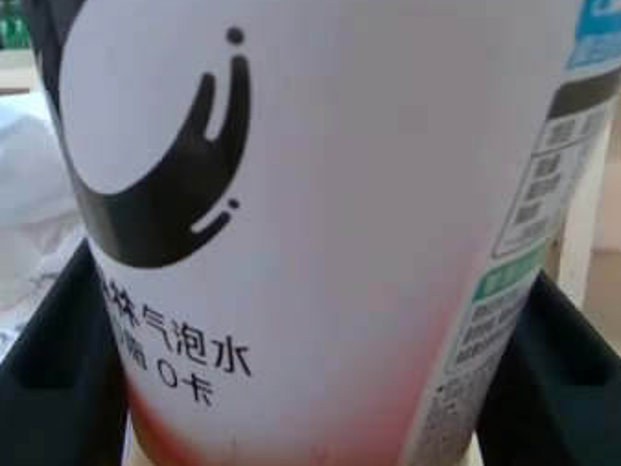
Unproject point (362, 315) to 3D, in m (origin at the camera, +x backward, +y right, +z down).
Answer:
(-0.068, 0.006, 0.009)

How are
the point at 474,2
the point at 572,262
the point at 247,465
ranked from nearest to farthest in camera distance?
the point at 474,2 → the point at 247,465 → the point at 572,262

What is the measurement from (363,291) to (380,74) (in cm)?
2.4

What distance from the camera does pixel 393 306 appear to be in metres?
0.068

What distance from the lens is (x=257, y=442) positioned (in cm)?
7.9

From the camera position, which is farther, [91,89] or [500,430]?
[500,430]

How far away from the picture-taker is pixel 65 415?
0.074 meters

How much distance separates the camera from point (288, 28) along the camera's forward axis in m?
0.052

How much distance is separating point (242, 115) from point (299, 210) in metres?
0.011

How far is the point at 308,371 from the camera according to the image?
2.83 inches

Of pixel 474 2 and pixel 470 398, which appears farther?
pixel 470 398

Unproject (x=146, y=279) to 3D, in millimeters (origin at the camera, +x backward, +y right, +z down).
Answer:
(-70, -19, 5)

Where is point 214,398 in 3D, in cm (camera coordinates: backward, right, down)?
(-7.7, -1.2, 2.1)

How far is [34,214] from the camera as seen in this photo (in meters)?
0.593

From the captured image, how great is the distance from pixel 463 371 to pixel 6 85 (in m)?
0.609

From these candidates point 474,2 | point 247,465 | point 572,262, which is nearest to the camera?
point 474,2

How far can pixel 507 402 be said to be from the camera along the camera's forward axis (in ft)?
0.303

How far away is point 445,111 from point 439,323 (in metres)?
0.026

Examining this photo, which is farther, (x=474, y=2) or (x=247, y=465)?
(x=247, y=465)

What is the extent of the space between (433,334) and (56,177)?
1.788ft

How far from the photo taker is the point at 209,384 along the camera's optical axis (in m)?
0.076

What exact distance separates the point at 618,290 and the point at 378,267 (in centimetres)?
47.5

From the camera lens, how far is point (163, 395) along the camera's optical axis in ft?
0.264
